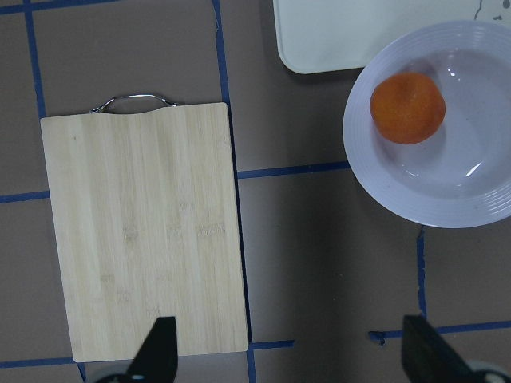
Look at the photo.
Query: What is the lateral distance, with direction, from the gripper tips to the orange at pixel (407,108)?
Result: Right by 151 millimeters.
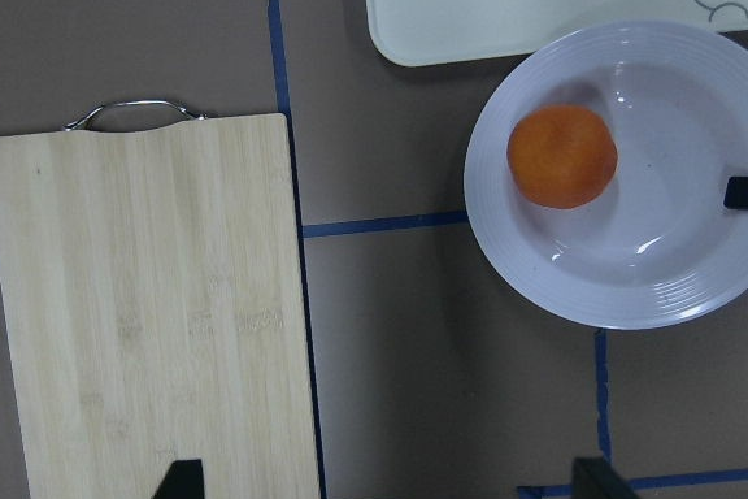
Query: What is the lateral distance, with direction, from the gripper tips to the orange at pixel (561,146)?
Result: Right by 142 millimeters.
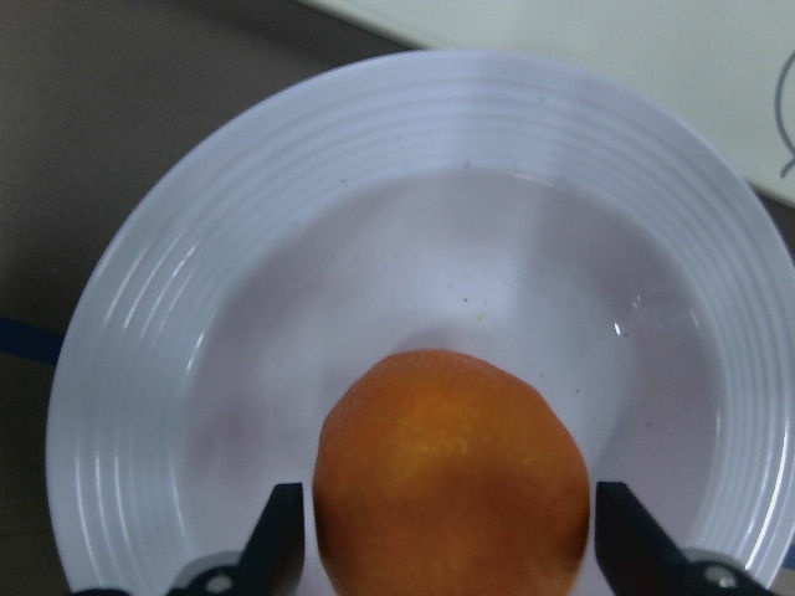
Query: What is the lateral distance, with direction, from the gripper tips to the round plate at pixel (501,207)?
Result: Right by 17 millimeters.
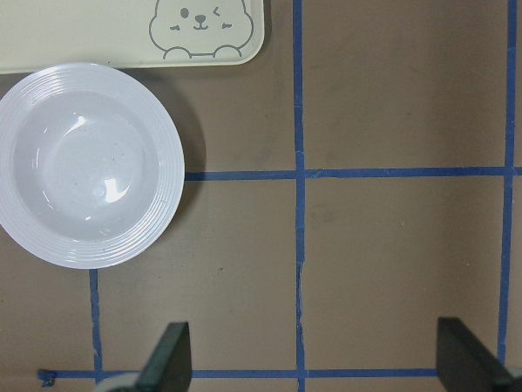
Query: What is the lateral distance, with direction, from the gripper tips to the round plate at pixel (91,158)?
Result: Left by 229 millimeters.
